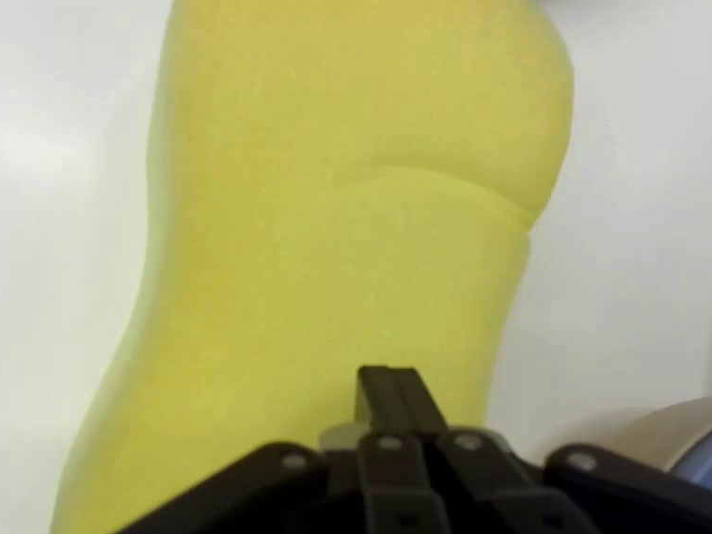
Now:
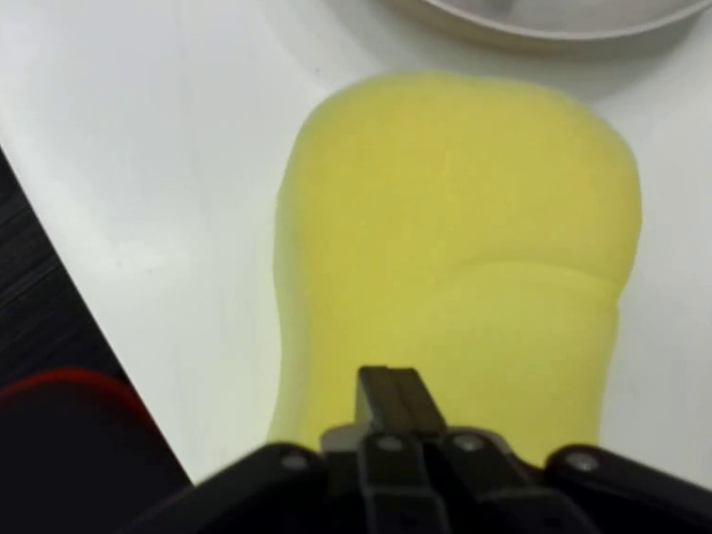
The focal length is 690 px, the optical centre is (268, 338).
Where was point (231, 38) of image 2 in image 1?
out of view
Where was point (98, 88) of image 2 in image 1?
out of view
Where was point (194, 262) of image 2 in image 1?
out of view
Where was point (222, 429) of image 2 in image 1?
out of view
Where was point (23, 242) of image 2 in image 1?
out of view
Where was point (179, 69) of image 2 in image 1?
out of view
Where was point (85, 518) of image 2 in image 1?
out of view
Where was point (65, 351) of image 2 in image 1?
out of view
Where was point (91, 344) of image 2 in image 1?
out of view
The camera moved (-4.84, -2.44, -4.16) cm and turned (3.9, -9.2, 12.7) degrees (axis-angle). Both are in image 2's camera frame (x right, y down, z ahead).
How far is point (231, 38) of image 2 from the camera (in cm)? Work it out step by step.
Match in image 1: out of view, so can't triangulate
Estimated depth ~ 29.9 cm
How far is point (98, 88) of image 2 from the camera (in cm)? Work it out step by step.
Match in image 1: out of view, so can't triangulate
Estimated depth ~ 29.5 cm
